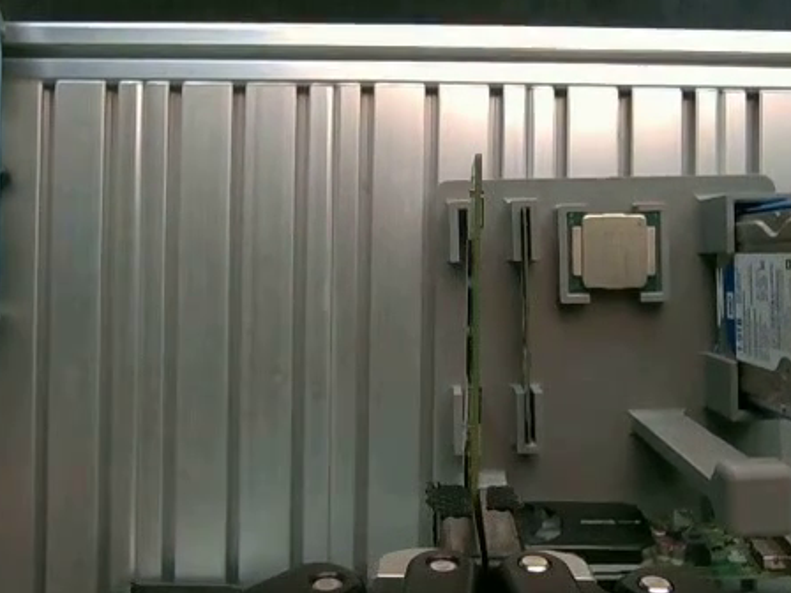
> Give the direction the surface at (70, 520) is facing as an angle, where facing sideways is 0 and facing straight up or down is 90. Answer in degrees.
90
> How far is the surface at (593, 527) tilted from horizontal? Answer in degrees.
82
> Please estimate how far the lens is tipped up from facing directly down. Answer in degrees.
4
